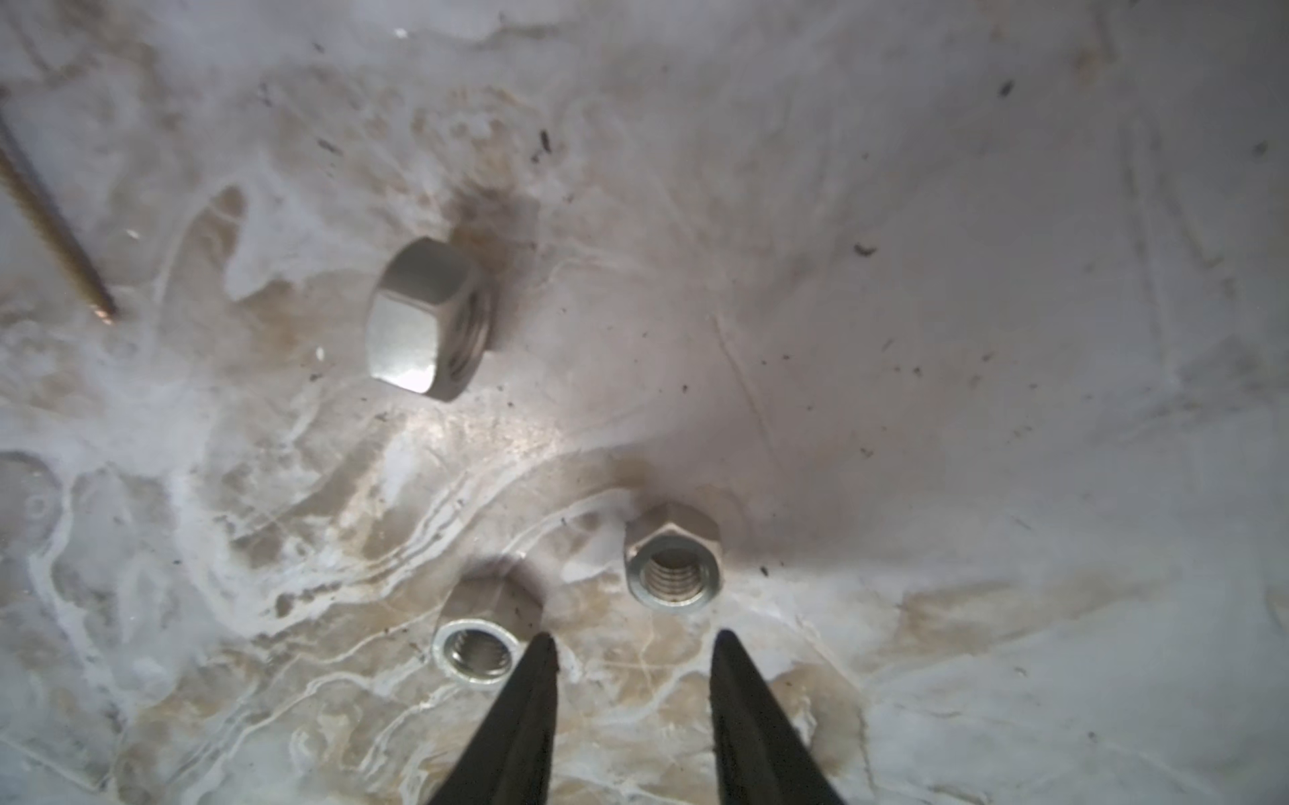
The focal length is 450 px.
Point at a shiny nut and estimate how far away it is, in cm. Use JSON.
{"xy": [490, 618], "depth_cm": 10.6}
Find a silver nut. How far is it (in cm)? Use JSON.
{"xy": [673, 534], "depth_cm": 9.8}
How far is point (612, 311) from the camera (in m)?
0.090
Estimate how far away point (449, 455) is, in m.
0.105
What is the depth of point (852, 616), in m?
0.113
